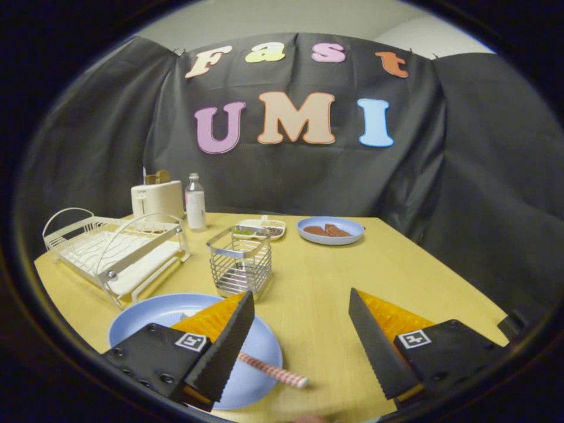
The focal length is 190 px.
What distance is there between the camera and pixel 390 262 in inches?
13.96

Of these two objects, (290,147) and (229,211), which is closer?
(290,147)

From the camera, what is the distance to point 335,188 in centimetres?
82.6

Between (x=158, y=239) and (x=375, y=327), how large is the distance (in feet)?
1.139

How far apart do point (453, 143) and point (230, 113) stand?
110.7 centimetres

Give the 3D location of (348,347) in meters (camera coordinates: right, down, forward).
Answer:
(0.066, 0.171, 0.150)

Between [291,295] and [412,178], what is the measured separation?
0.827m

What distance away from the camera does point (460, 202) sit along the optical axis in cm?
57.5

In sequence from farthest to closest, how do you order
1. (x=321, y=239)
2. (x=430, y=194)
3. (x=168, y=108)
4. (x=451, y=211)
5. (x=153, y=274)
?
(x=168, y=108), (x=430, y=194), (x=451, y=211), (x=321, y=239), (x=153, y=274)

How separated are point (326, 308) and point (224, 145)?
2.923ft

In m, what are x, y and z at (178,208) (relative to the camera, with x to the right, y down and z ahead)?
(-0.393, -0.017, 0.658)

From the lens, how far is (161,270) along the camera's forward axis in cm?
29.6

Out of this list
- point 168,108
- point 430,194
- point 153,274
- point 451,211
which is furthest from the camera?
point 168,108

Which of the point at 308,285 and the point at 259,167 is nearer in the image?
the point at 308,285

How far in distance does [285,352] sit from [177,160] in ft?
3.507

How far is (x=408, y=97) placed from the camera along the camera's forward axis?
0.645m

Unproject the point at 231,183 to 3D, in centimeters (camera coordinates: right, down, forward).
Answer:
(-24.4, -15.8, 90.2)

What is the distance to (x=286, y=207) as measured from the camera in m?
0.891

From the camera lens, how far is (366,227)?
0.628m

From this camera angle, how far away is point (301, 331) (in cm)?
18.5

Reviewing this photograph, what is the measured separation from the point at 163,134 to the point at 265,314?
3.806ft

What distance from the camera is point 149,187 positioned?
0.504 meters

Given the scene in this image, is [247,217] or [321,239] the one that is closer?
[321,239]
